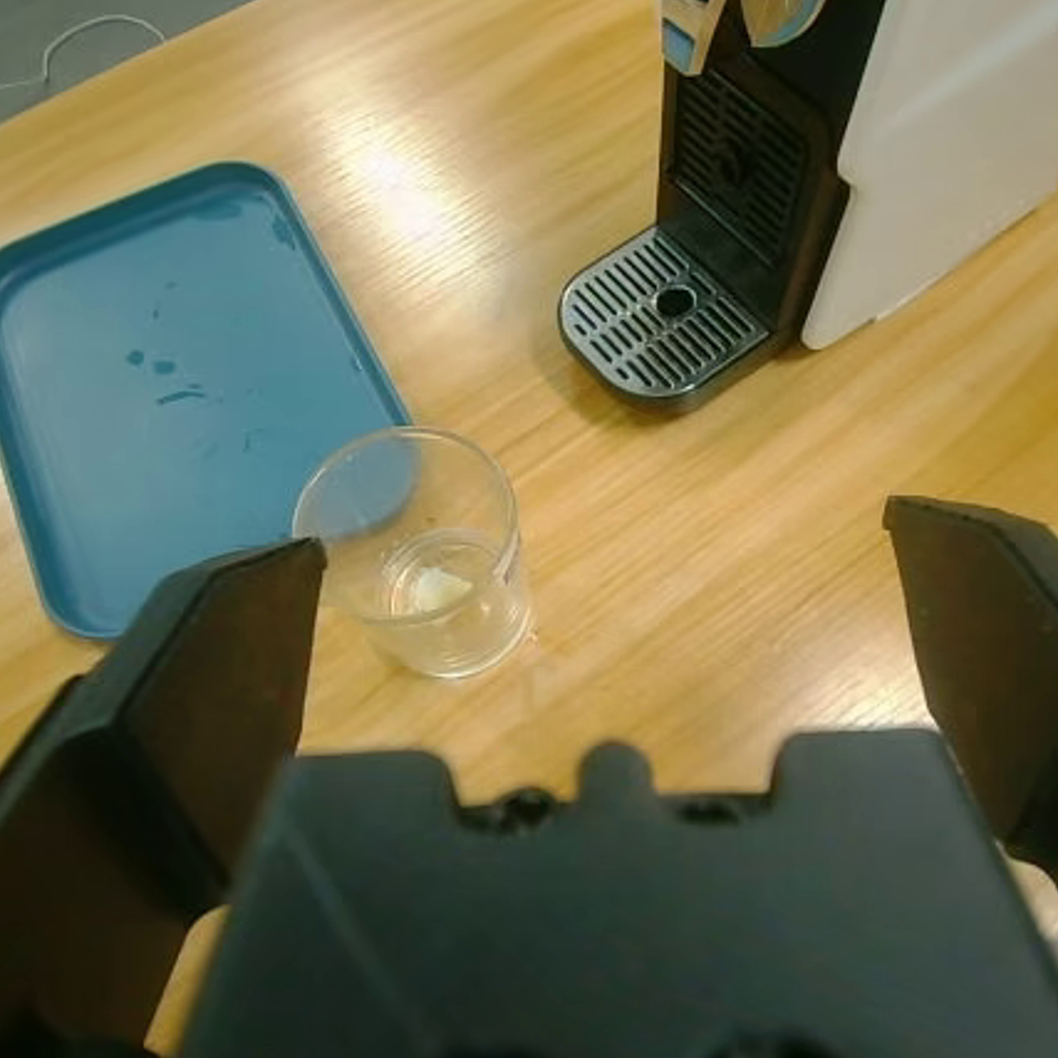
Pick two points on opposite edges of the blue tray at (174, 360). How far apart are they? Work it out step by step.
True size: about 17.3 cm
Edge pixels: (6, 470), (339, 290)
Size in the image = sqrt((339 - 6)^2 + (470 - 290)^2) = 379 px
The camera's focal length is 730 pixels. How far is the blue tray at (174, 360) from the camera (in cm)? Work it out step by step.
Depth = focal length * true size / size in the image = 730 * 17.3 / 379 = 33.3 cm
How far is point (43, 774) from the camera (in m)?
0.068
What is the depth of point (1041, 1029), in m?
0.040
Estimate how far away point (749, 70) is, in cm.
25.3
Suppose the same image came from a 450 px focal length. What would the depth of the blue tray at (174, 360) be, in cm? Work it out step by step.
Depth = focal length * true size / size in the image = 450 * 17.3 / 379 = 20.5 cm
